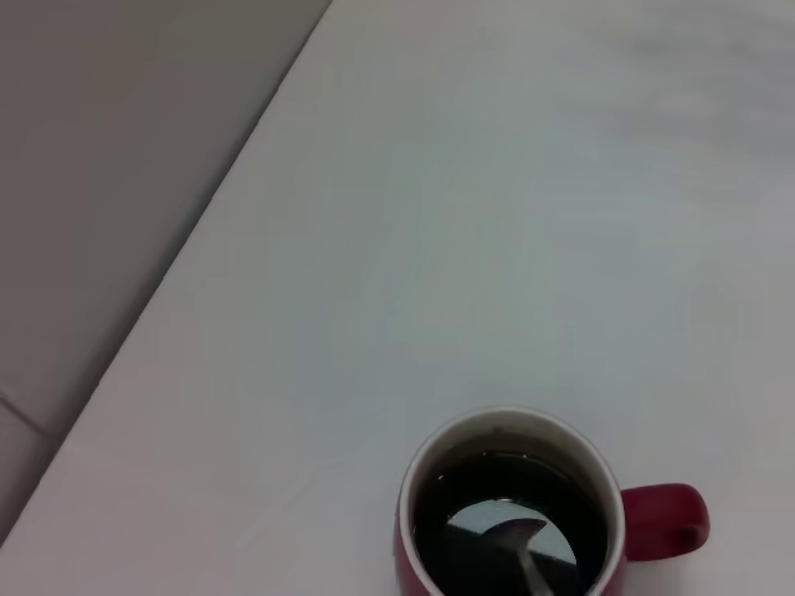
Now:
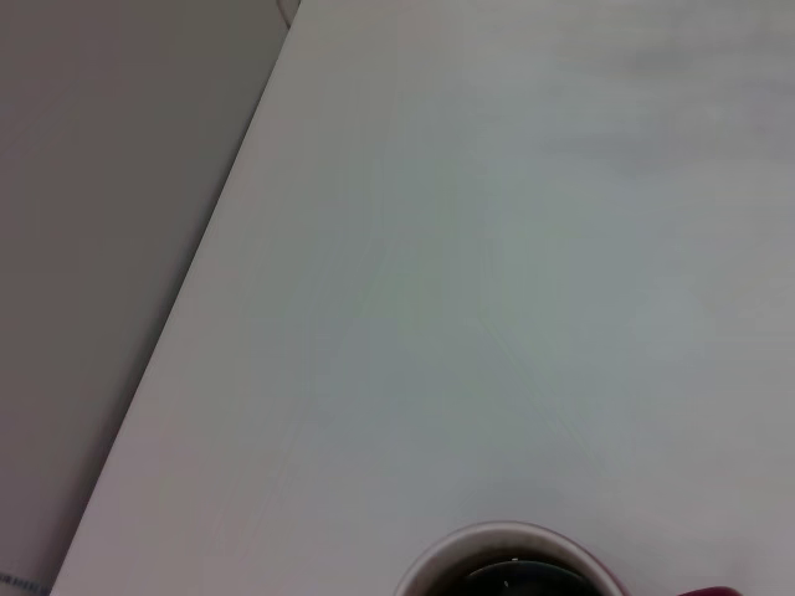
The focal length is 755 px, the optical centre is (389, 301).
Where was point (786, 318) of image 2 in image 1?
[759, 300]
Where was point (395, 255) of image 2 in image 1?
[424, 194]
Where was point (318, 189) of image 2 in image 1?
[358, 124]
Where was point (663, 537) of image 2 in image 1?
[630, 460]
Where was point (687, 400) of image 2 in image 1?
[666, 354]
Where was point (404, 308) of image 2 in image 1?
[427, 241]
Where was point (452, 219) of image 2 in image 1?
[480, 171]
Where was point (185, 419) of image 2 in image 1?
[212, 306]
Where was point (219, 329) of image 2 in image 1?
[251, 233]
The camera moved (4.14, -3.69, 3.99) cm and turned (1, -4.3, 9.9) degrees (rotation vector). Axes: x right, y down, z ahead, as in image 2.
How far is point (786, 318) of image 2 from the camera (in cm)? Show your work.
Match in image 1: (759, 300)
Lens distortion: small
With the camera's turn undone = (759, 300) rotated by (-1, 4.3, -9.9) degrees = (827, 242)
Shift in y = 242 - 318 = -76 px
Pixels from centre = 242 - 301 = -59 px
Depth = (focal length * move down - pixels from centre * move ahead) / shift = (755 * (-3.69) - (-59) * 3.99) / (-76) = (-2785.95 - (-235.41)) / (-76) = -2550.54 / (-76) = 33.6 cm
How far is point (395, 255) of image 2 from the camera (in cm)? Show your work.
Match in image 1: (424, 194)
Lens distortion: small
With the camera's turn undone = (424, 194) rotated by (-1, 4.3, -9.9) degrees = (463, 197)
Shift in x = 463 - 395 = 68 px
Pixels from centre = 463 - 389 = 74 px
Depth = (focal length * move right - pixels from centre * move ahead) / shift = (755 * 4.14 - 74 * 3.99) / 68 = (3125.7 - 295.26) / 68 = 2830.44 / 68 = 41.6 cm
